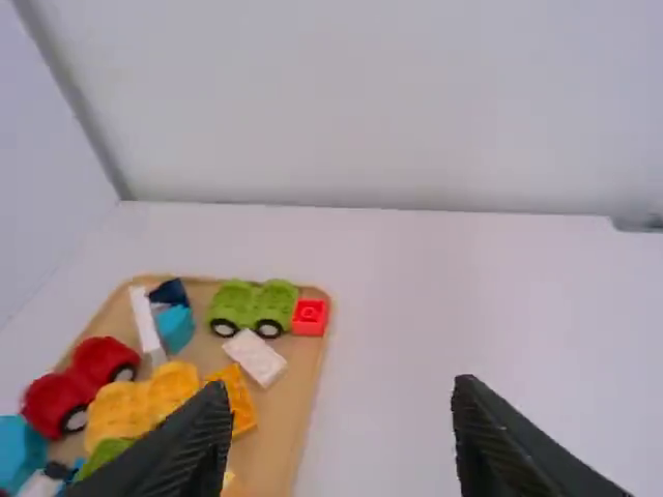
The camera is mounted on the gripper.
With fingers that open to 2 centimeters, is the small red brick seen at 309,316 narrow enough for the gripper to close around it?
No.
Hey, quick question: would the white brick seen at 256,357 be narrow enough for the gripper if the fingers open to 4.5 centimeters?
Yes.
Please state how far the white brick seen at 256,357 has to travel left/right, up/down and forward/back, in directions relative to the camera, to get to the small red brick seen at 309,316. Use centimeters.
4.8 centimeters right, then 3.5 centimeters up, then 3.1 centimeters forward.
